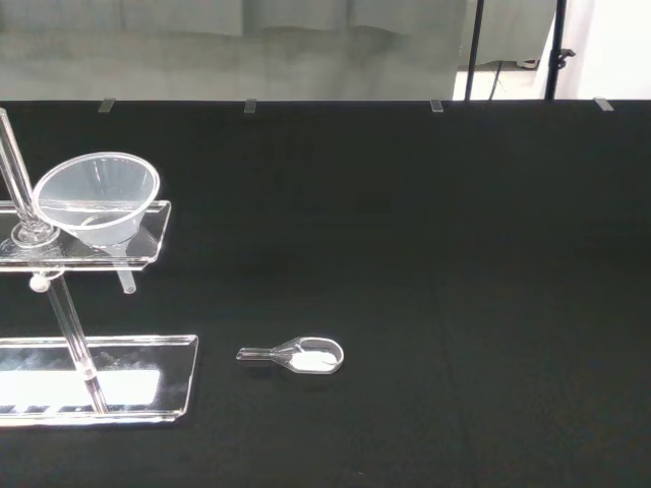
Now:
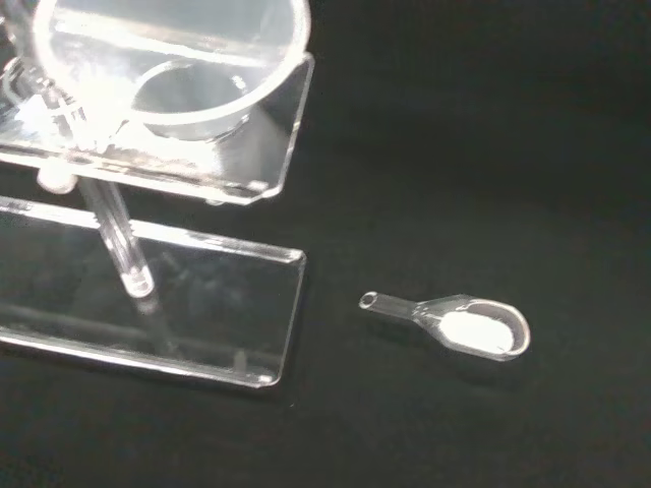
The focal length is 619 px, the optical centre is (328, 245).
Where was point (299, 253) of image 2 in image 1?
[194, 336]
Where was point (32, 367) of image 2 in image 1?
[19, 434]
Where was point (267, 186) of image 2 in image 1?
[150, 257]
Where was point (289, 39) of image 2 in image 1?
[151, 190]
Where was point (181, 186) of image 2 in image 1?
[104, 267]
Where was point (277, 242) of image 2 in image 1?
[179, 333]
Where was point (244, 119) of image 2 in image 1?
[135, 231]
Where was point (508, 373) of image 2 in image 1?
[334, 381]
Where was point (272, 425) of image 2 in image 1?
[184, 438]
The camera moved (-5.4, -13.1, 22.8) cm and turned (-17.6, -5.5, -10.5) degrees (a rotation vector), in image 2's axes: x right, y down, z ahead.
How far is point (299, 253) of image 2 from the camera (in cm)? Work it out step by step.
In image 1: (194, 336)
Lens distortion: small
Without the rotation = (194, 336) rotated by (17.6, 5.5, 10.5) degrees = (258, 125)
Parallax in y = 125 - 253 = -128 px
Pixels from centre = 125 - 245 = -120 px
Depth = (focal length * move down - pixels from centre * move ahead) / parallax = (619 * (-13.1) - (-120) * 22.8) / (-128) = (-8108.9 - (-2736)) / (-128) = -5372.9 / (-128) = 42.0 cm
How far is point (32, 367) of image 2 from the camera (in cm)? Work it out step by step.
In image 1: (19, 434)
Lens distortion: small
Without the rotation = (19, 434) rotated by (17.6, 5.5, 10.5) degrees = (88, 186)
Parallax in y = 186 - 367 = -181 px
Pixels from centre = 186 - 245 = -59 px
Depth = (focal length * move down - pixels from centre * move ahead) / parallax = (619 * (-13.1) - (-59) * 22.8) / (-181) = (-8108.9 - (-1345.2)) / (-181) = -6763.7 / (-181) = 37.4 cm
